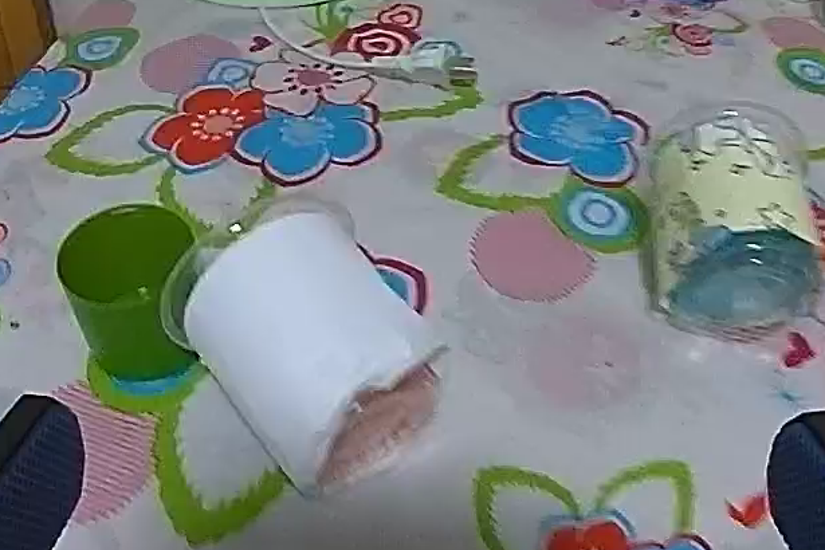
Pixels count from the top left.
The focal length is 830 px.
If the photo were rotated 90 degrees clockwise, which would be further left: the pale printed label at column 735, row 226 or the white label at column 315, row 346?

the white label

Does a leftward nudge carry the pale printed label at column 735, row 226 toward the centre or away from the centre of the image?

toward the centre

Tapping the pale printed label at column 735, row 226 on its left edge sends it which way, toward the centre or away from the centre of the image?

away from the centre

